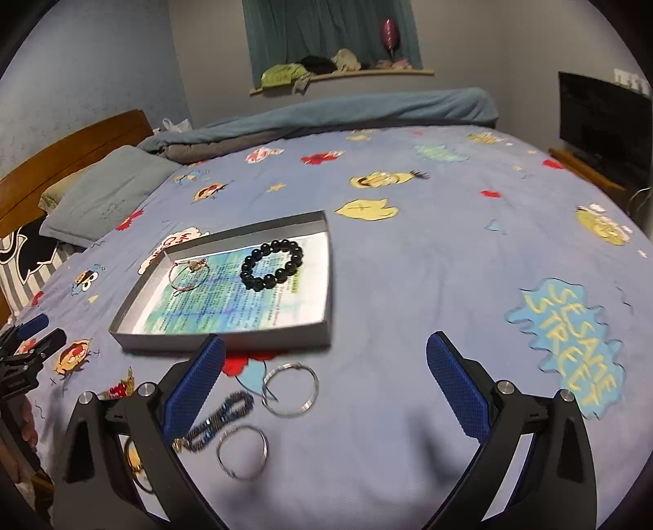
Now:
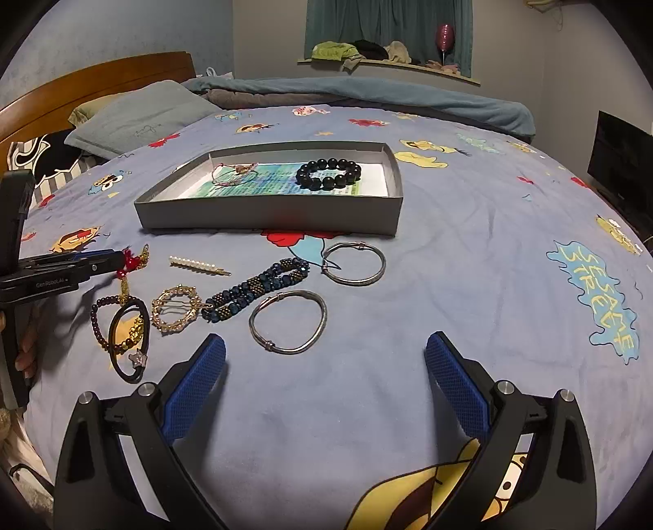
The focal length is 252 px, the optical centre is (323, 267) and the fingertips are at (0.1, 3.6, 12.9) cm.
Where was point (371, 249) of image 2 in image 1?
[306, 369]
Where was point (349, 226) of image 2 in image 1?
[287, 345]
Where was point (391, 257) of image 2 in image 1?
[324, 377]
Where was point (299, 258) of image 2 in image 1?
[245, 389]
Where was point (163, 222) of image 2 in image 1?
[137, 347]
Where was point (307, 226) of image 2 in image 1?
[251, 349]
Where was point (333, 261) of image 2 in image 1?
[272, 392]
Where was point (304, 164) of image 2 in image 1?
[248, 256]
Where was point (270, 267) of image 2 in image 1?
[223, 401]
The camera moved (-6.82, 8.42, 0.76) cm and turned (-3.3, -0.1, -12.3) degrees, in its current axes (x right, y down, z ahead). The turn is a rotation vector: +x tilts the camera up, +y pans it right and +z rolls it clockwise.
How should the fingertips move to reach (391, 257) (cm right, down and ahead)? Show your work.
Same point in image 1: (324, 377)
Lens distortion: too large to triangulate
Depth by eye ≈ 18.6 cm
Right of the camera ≈ 5.2 cm
Down from the camera ≈ -0.7 cm
Offset = (right, down, depth) - fingertips = (5.2, -0.7, 18.6) - (0.1, 3.6, 12.9) = (5.1, -4.3, 5.7) cm
Is that point where the fingertips would close? no
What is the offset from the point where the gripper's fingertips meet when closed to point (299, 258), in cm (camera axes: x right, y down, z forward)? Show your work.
Same point in image 1: (245, 389)
Lens distortion: too large to triangulate
Depth by eye ≈ 18.8 cm
Right of the camera = (x - centre x) · depth / focal length = (299 - 323) · 18.8 / 252 = -1.8 cm
Down from the camera = (y - centre y) · depth / focal length = (258 - 267) · 18.8 / 252 = -0.7 cm
Offset = (right, down, depth) - fingertips = (-1.8, -0.7, 18.8) - (0.1, 3.6, 12.9) = (-1.9, -4.3, 5.9) cm
Is that point where the fingertips would close? no
